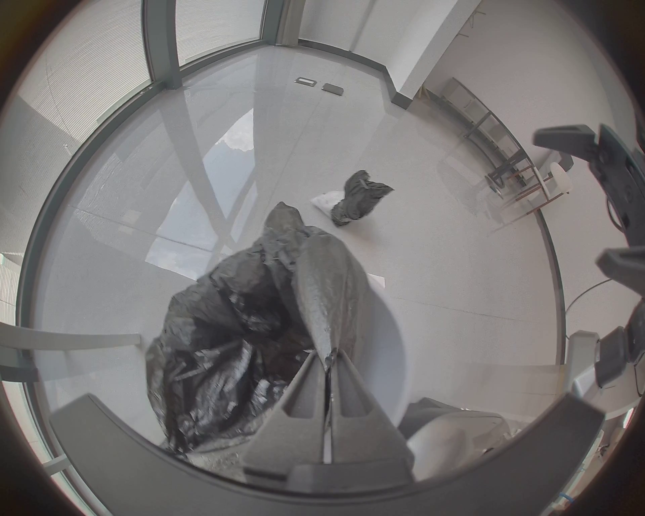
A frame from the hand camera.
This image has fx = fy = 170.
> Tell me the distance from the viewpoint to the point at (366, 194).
330 mm
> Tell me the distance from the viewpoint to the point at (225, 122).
477 mm
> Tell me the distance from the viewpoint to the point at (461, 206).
683 mm
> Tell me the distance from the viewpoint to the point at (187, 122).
438 mm
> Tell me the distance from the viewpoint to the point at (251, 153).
458 mm
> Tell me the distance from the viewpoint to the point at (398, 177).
596 mm
